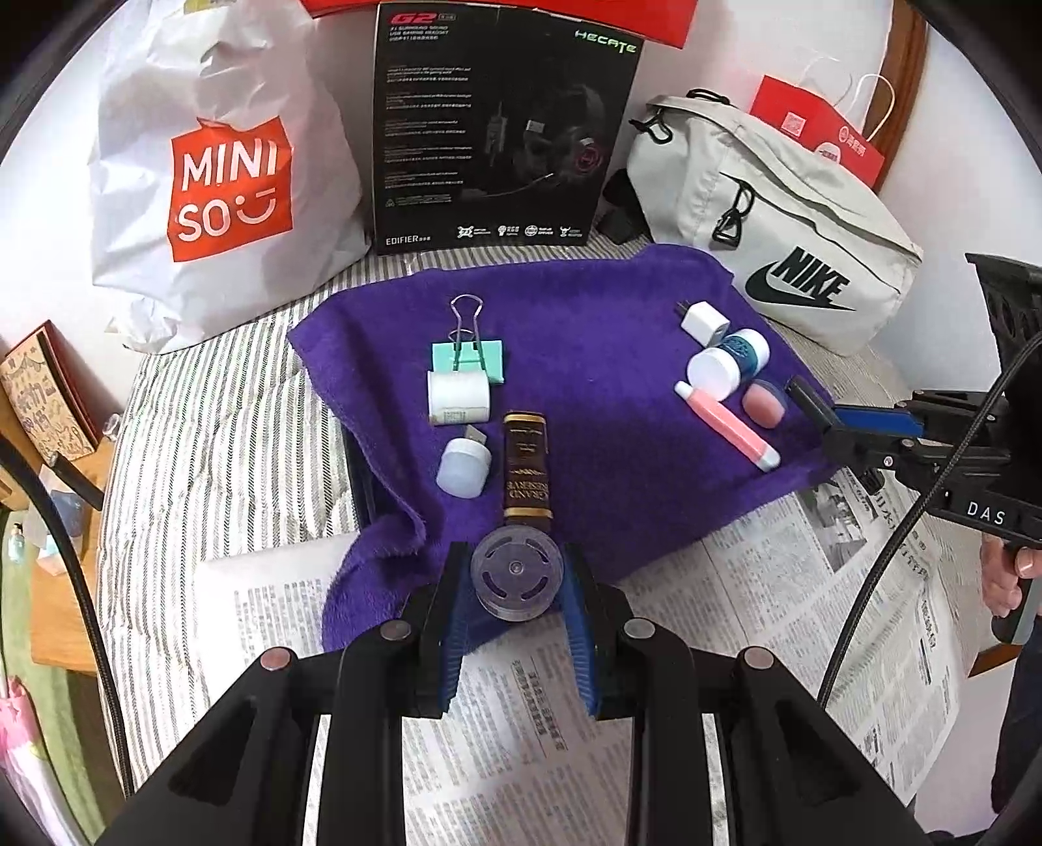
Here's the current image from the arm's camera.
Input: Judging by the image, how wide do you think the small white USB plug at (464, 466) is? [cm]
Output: 2.3 centimetres.
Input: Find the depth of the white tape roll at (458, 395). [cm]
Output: 19.9 centimetres.
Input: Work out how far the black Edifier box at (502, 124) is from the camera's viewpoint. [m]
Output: 0.235 metres.
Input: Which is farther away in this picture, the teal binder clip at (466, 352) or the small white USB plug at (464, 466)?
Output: The teal binder clip.
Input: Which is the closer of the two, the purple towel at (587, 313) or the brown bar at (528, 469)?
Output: The brown bar.
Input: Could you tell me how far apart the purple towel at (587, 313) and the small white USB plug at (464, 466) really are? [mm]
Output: 173 millimetres.
